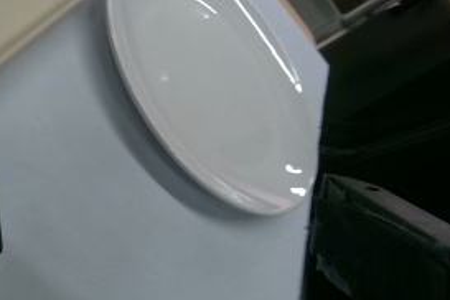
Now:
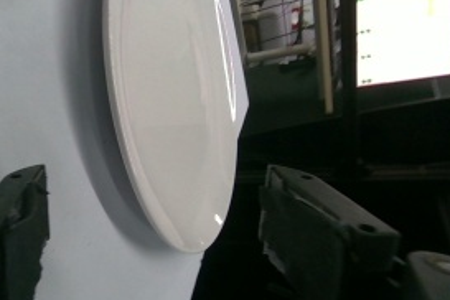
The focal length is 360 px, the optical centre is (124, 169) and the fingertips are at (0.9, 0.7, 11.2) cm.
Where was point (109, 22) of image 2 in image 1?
[121, 52]
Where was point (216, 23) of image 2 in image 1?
[248, 20]
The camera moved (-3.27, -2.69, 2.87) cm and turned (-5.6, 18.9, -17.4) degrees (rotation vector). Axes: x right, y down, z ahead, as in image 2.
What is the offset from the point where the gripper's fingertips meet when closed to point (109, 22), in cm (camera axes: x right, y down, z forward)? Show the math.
Same point in image 1: (121, 52)
Lens distortion: small
Without the rotation = (121, 52) rotated by (5.6, -18.9, 17.4) degrees = (42, -8)
Parallax in x = 42 - 109 = -67 px
Pixels from centre = 42 - 124 = -82 px
Depth = (focal length * move right - pixels from centre * move ahead) / parallax = (360 * (-3.27) - (-82) * 2.87) / (-67) = (-1177.2 - (-235.34)) / (-67) = -941.86 / (-67) = 14.1 cm
Right of the camera = (x - centre x) * depth / focal length = (109 - 124) * 14.1 / 360 = -0.6 cm
Down from the camera = (y - centre y) * depth / focal length = (22 - 169) * 14.1 / 360 = -5.8 cm
From the fingertips = (right, down, depth) - fingertips = (-0.6, -5.8, 14.1) - (0.9, 0.7, 11.2) = (-1.5, -6.5, 2.9) cm
Between the fingers? no
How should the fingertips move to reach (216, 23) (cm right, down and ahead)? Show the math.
Same point in image 1: (248, 20)
Lens distortion: small
Without the rotation = (248, 20) rotated by (5.6, -18.9, 17.4) degrees = (171, 16)
Parallax in x = 171 - 216 = -45 px
Pixels from centre = 171 - 124 = 47 px
Depth = (focal length * move right - pixels from centre * move ahead) / parallax = (360 * (-3.27) - 47 * 2.87) / (-45) = (-1177.2 - 134.89) / (-45) = -1312.09 / (-45) = 29.2 cm
Right of the camera = (x - centre x) * depth / focal length = (216 - 124) * 29.2 / 360 = 7.5 cm
Down from the camera = (y - centre y) * depth / focal length = (23 - 169) * 29.2 / 360 = -11.8 cm
From the fingertips = (right, down, depth) - fingertips = (7.5, -11.8, 29.2) - (0.9, 0.7, 11.2) = (6.6, -12.5, 18.0) cm
Between the fingers? no
